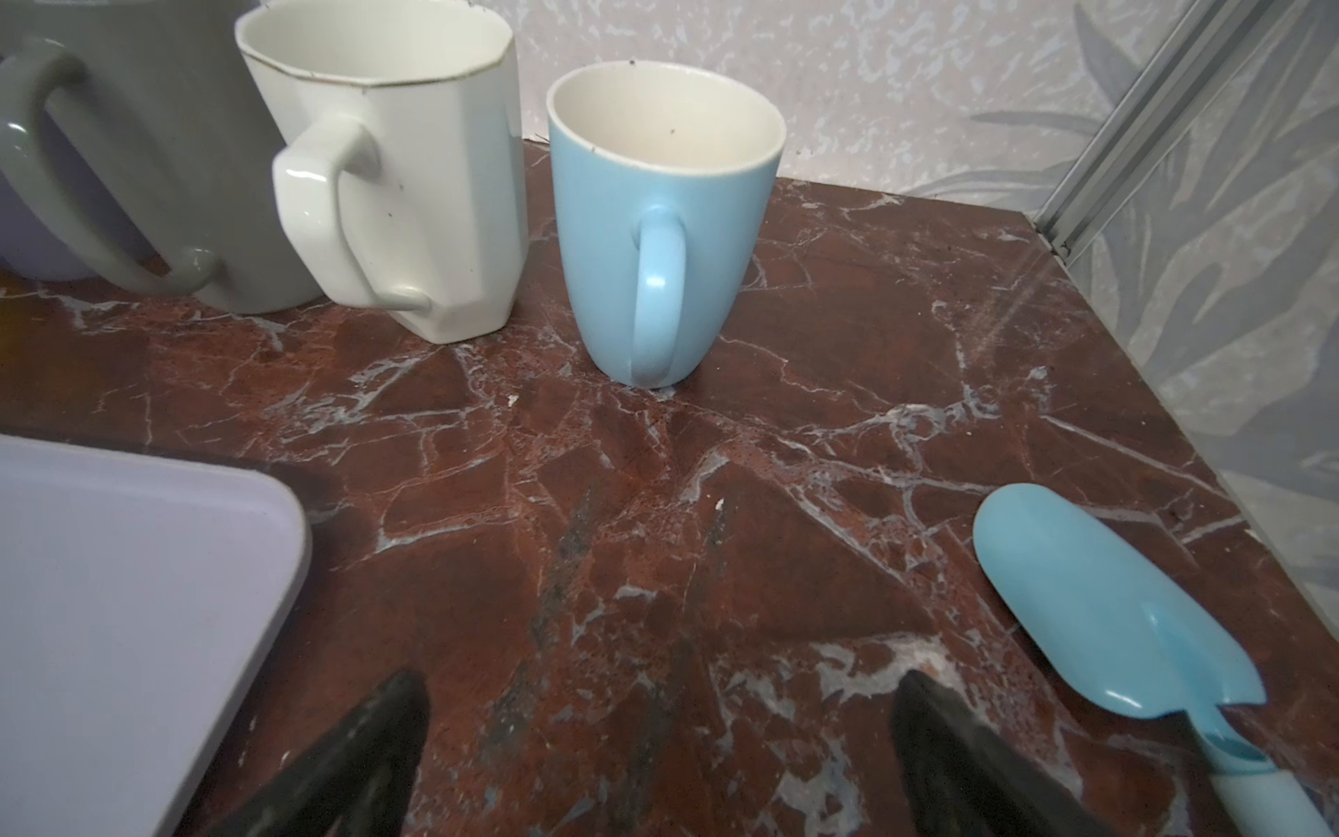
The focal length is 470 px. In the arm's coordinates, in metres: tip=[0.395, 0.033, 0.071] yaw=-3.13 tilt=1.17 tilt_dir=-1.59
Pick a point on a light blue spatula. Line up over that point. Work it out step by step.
Light blue spatula: at (1100, 616)
Where the gripper would land: (628, 743)
Gap right in the picture ≈ 0.167 m
Gap up in the picture ≈ 0.036 m
Picture right, in the arm's axes = (cos(yaw), sin(yaw)) = (cos(-3.13), sin(-3.13)) = (-1.000, -0.012)
Picture up, in the arm's axes = (-sin(yaw), cos(yaw)) = (0.012, -1.000)
Move = gap right * picture right + gap up * picture up = 0.167 * (-1.000, -0.012) + 0.036 * (0.012, -1.000) = (-0.167, -0.038) m
Target = tip + move = (0.395, 0.033) + (-0.167, -0.038) = (0.228, -0.005) m
Distance to move = sqrt((-0.167)^2 + (-0.038)^2) = 0.171 m
Lined up before moving (within 0.02 m)? 0.171 >= 0.02, so no
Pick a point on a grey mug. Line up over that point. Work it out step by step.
Grey mug: at (145, 145)
Where the gripper would land: (628, 743)
Gap right in the picture ≈ -0.182 m
Gap up in the picture ≈ 0.160 m
Picture right, in the arm's axes = (cos(yaw), sin(yaw)) = (cos(-3.13), sin(-3.13)) = (-1.000, -0.012)
Picture up, in the arm's axes = (-sin(yaw), cos(yaw)) = (0.012, -1.000)
Move = gap right * picture right + gap up * picture up = -0.182 * (-1.000, -0.012) + 0.160 * (0.012, -1.000) = (0.184, -0.158) m
Target = tip + move = (0.395, 0.033) + (0.184, -0.158) = (0.579, -0.125) m
Distance to move = sqrt(0.184^2 + (-0.158)^2) = 0.243 m
Lined up before moving (within 0.02 m)? 0.243 >= 0.02, so no
